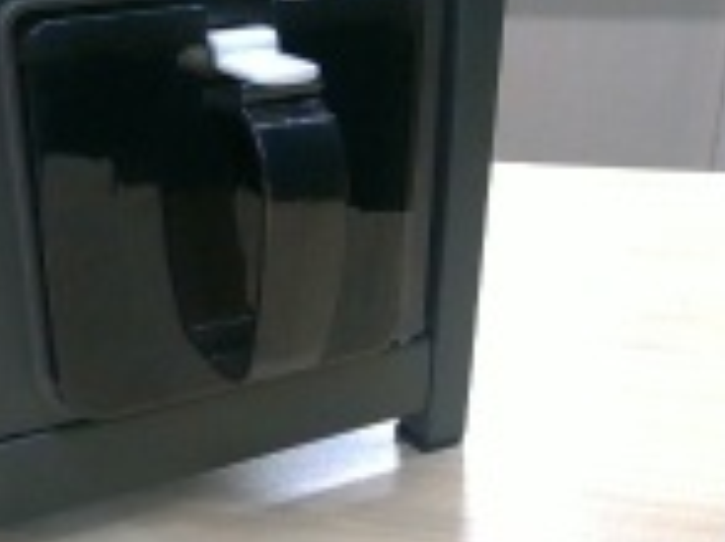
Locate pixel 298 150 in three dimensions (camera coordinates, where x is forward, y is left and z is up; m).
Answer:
(0.104, 0.006, 0.012)

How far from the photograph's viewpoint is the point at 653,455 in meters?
0.159

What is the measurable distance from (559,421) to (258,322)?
0.073 m

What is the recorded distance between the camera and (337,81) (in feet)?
0.407

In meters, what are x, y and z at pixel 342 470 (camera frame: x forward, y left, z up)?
(0.149, 0.003, -0.027)

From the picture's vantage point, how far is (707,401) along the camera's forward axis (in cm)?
17.6

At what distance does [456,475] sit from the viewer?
151mm

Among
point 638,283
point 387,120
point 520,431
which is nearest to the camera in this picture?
point 387,120

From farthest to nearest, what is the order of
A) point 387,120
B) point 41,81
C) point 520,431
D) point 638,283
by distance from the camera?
point 638,283 > point 520,431 > point 387,120 > point 41,81

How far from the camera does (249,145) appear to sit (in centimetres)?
10.5

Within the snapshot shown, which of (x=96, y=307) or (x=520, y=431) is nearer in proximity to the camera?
(x=96, y=307)

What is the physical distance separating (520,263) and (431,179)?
9.2 cm

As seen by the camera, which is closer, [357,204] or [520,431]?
[357,204]

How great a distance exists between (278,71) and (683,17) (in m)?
1.561

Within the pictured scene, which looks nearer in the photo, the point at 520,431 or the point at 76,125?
the point at 76,125

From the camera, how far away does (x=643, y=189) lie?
11.27 inches

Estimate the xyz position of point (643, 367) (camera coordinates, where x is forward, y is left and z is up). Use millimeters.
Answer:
(187, -44, -16)

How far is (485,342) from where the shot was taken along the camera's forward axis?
193 millimetres

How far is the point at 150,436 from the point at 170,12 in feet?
0.170

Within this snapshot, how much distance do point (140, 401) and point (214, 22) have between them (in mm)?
43

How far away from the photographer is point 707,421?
17.0cm

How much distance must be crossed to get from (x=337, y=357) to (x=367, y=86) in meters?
0.034

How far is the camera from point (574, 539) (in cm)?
13.8
